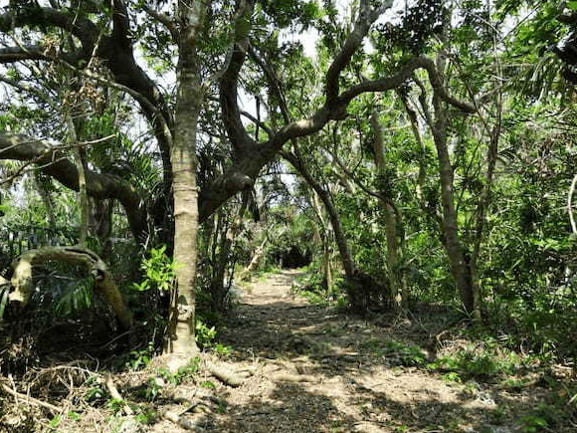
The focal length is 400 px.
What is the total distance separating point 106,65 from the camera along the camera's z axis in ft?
20.4

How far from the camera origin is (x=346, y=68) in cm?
865

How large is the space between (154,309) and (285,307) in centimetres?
580

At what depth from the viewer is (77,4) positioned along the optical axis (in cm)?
530

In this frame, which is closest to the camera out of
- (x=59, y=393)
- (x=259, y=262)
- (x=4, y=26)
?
(x=59, y=393)

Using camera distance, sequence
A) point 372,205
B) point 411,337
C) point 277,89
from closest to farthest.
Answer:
1. point 411,337
2. point 277,89
3. point 372,205

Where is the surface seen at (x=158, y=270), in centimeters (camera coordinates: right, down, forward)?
(-149, 62, 454)

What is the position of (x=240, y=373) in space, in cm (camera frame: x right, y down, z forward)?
(-58, 188, 473)

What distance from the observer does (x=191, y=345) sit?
189 inches

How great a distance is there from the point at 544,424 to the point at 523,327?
2.31 m

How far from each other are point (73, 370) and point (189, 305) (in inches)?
54.3

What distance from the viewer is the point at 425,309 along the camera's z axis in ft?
27.9

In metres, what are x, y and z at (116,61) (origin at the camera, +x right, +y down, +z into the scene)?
(-2.69, -2.43, 6.18)

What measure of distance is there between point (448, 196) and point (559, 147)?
201 cm

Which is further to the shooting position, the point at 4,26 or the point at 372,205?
the point at 372,205

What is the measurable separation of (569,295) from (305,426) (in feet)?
10.4

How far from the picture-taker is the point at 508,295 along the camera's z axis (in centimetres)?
566

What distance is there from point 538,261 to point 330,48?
5.50m

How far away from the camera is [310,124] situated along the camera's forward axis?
6.39 metres

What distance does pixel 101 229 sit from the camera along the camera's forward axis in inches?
284

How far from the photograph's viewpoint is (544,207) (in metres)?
5.53

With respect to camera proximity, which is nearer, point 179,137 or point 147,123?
point 179,137

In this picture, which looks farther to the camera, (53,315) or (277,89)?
(277,89)
